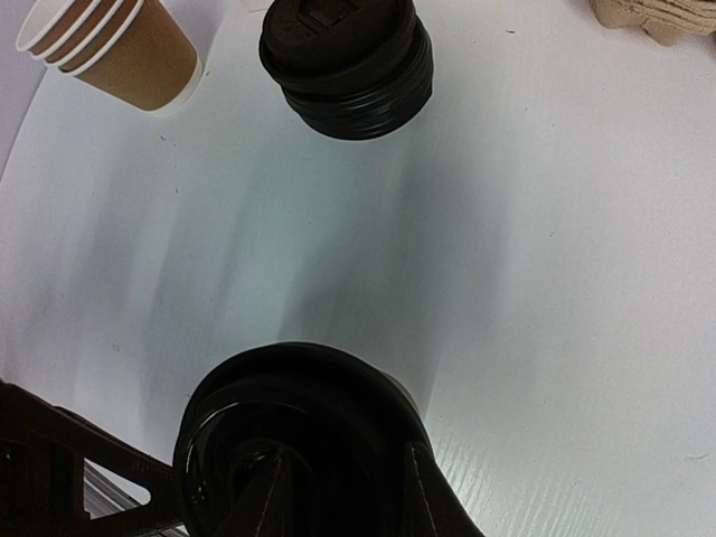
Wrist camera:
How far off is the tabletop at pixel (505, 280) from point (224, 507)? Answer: 16.0 centimetres.
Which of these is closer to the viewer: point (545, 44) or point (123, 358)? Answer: Point (545, 44).
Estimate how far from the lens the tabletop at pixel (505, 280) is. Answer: 18.4 centimetres.
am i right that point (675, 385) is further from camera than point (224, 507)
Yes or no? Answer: Yes.
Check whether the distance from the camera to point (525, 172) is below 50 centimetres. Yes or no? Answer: Yes.
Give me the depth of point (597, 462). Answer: 15.5 centimetres.
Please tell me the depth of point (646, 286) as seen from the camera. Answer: 16.2 centimetres.
